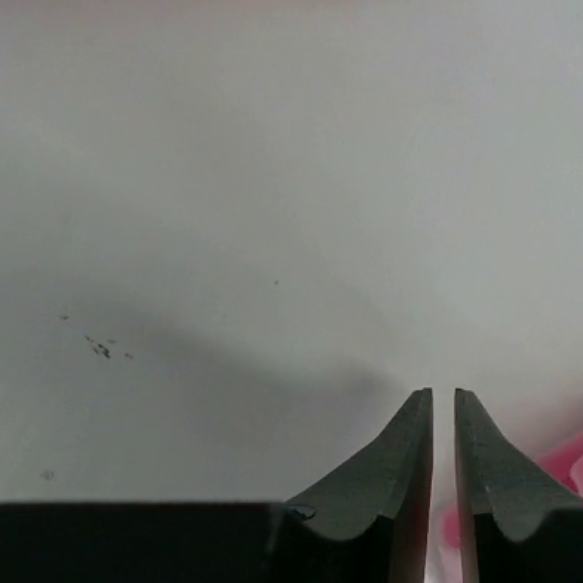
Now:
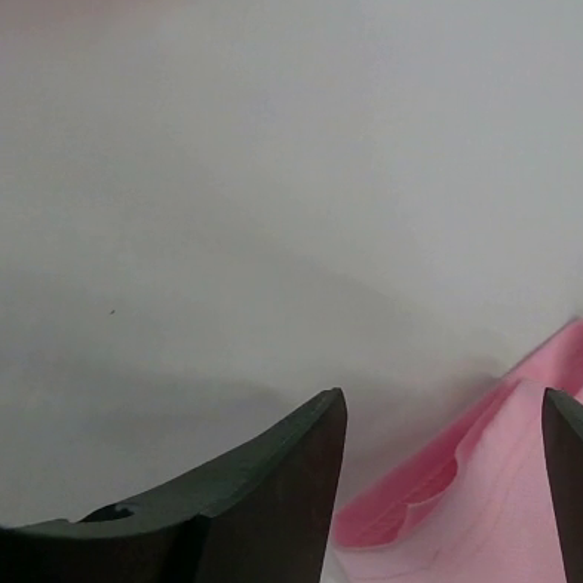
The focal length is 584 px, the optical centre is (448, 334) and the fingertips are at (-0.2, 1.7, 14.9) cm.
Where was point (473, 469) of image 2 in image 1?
out of view
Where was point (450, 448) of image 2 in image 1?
[565, 465]
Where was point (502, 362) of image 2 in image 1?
out of view
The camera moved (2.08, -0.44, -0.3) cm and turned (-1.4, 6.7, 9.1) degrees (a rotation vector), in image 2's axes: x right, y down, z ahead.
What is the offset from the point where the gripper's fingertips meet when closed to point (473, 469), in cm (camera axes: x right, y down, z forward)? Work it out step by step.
In image 1: out of view, so can't triangulate
Depth ≈ 19.6 cm
Right of the camera = (x − centre x) × depth ÷ focal length = (473 − 448) × 19.6 ÷ 584 = 0.8 cm
Down from the camera = (y − centre y) × depth ÷ focal length = (469 − 334) × 19.6 ÷ 584 = 4.5 cm
Offset = (right, down, depth) − fingertips = (0.8, 4.5, 19.6) − (-0.2, 1.7, 14.9) = (1.0, 2.8, 4.7) cm
Is that point where the fingertips would close? no
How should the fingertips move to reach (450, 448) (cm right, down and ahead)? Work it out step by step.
In image 1: (565, 465)
Lens distortion: small
With the camera's turn undone = (565, 465) rotated by (1.4, -6.7, -9.1) degrees = (513, 434)
Disparity in x = 513 − 450 = 63 px
Pixels from centre = 513 − 448 = 65 px
Depth = (focal length × move right − pixels from centre × move ahead) ÷ disparity = (584 × 2.08 − 65 × (-0.3)) ÷ 63 = (1214.72 − (-19.5)) ÷ 63 = 1234.22 ÷ 63 = 19.6 cm
Right of the camera = (x − centre x) × depth ÷ focal length = (450 − 448) × 19.6 ÷ 584 = 0.1 cm
Down from the camera = (y − centre y) × depth ÷ focal length = (448 − 334) × 19.6 ÷ 584 = 3.8 cm
Offset = (right, down, depth) − fingertips = (0.1, 3.8, 19.6) − (-0.2, 1.7, 14.9) = (0.3, 2.1, 4.7) cm
Is that point where the fingertips would close? no
